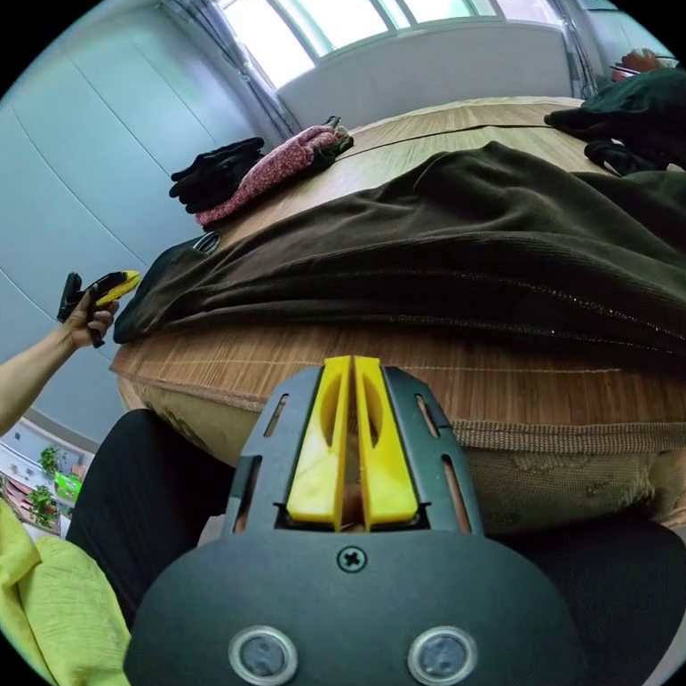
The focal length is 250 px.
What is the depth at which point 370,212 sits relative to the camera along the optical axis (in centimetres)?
30.3

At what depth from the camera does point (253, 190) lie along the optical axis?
72.7 centimetres

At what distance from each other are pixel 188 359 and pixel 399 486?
36.9 centimetres

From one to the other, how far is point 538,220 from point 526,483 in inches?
8.15

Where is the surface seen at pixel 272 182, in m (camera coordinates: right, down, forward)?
(-0.230, -0.518, 0.701)

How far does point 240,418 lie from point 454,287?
0.221 metres

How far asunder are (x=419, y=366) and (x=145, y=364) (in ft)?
1.843

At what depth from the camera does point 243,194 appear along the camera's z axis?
74.1 centimetres

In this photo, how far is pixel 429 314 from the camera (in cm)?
16.0

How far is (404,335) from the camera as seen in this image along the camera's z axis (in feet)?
0.593

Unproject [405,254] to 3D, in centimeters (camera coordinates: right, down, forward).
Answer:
(4.3, -6.3, 16.7)

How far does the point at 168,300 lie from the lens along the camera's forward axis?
480 mm

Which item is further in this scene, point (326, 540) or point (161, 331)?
point (161, 331)

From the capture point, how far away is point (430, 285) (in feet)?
0.525

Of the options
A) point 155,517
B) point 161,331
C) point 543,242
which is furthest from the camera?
point 161,331

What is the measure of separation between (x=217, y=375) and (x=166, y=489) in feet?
0.798

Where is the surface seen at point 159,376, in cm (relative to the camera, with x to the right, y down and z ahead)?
(-32.5, 4.9, 36.8)

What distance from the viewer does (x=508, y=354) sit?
0.442 feet

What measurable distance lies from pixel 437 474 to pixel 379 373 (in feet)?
0.168

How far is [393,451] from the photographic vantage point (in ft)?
0.231

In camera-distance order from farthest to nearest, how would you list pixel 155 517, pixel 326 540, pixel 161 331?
pixel 161 331, pixel 155 517, pixel 326 540

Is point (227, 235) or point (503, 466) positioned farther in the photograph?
point (227, 235)
